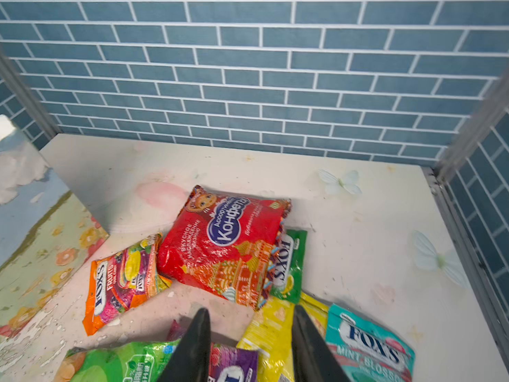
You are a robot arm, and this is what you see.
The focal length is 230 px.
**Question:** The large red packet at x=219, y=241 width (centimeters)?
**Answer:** 19.6 centimeters

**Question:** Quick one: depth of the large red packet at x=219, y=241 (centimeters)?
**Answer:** 41.4 centimeters

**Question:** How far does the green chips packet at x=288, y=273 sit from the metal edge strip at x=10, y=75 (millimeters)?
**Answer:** 895 millimeters

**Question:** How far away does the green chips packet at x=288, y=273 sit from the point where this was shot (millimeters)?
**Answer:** 416 millimeters

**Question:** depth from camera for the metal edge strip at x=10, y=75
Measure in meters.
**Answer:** 0.658 meters

